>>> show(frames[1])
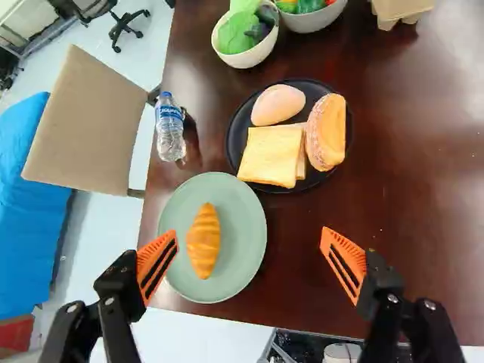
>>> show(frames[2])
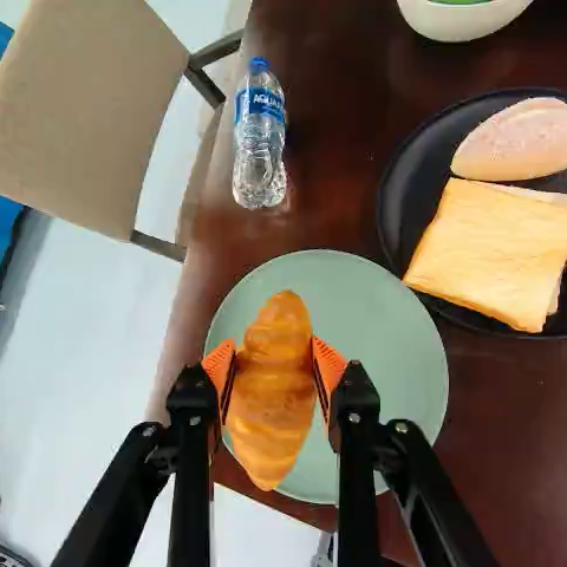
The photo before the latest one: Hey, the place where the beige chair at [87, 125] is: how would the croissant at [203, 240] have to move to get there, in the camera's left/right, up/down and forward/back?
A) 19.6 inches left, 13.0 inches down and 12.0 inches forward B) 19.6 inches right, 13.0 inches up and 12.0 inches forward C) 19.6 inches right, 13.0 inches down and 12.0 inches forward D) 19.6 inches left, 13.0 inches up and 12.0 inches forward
D
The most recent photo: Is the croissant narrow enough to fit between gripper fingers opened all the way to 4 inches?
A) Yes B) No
A
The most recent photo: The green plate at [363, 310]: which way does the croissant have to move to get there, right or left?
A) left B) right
B
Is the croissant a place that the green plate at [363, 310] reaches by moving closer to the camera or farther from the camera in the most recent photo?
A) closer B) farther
A
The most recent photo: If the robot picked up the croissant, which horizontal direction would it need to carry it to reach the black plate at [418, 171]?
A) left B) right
B
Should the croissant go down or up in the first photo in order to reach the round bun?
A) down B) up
B
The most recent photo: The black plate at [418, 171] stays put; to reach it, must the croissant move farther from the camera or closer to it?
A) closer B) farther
B
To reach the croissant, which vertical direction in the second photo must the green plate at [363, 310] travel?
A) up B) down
B
